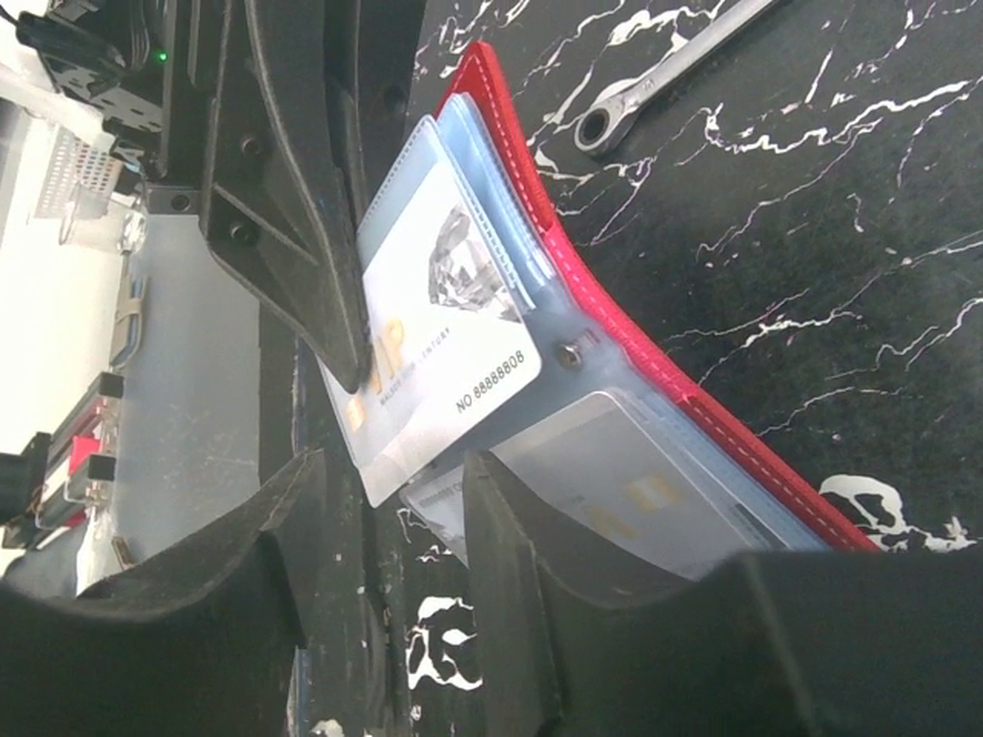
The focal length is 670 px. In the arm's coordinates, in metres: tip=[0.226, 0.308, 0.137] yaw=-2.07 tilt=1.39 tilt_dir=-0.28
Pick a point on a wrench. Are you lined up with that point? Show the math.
Wrench: at (602, 129)
Going straight down, the gripper lands at: (437, 470)
Error right in the image: about 0.002 m
Error up in the image: about 0.168 m
Image right, in the arm's axes = (cos(yaw), sin(yaw)) = (cos(-2.07), sin(-2.07)) = (-0.479, -0.878)
Image up, in the arm's axes = (-sin(yaw), cos(yaw)) = (0.878, -0.479)
Move = error right * image right + error up * image up = 0.002 * (-0.479, -0.878) + 0.168 * (0.878, -0.479) = (0.147, -0.082) m
Target = tip + move = (0.226, 0.308) + (0.147, -0.082) = (0.373, 0.226) m
Distance to move = sqrt(0.147^2 + (-0.082)^2) = 0.168 m
Lined up (within 0.02 m)? 0.168 >= 0.02, so no
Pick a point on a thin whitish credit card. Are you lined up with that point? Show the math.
Thin whitish credit card: at (456, 360)
Going straight down, the gripper lands at: (437, 470)
Error right in the image: about 0.016 m
Error up in the image: about 0.021 m
Image right, in the arm's axes = (cos(yaw), sin(yaw)) = (cos(-2.07), sin(-2.07)) = (-0.479, -0.878)
Image up, in the arm's axes = (-sin(yaw), cos(yaw)) = (0.878, -0.479)
Move = error right * image right + error up * image up = 0.016 * (-0.479, -0.878) + 0.021 * (0.878, -0.479) = (0.011, -0.024) m
Target = tip + move = (0.226, 0.308) + (0.011, -0.024) = (0.237, 0.284) m
Distance to move = sqrt(0.011^2 + (-0.024)^2) = 0.026 m
Lined up (within 0.02 m)? 0.026 >= 0.02, so no
